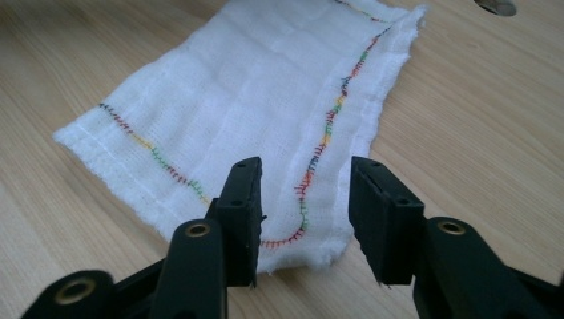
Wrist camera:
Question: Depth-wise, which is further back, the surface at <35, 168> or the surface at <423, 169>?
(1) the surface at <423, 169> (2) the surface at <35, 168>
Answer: 1

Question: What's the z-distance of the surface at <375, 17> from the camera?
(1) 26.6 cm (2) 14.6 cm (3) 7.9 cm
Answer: 1

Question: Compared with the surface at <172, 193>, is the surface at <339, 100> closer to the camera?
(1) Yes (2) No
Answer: 2

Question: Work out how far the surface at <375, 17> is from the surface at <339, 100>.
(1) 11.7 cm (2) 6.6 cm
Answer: 1

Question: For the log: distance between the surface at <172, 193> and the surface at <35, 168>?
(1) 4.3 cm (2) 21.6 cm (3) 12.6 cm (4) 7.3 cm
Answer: 4

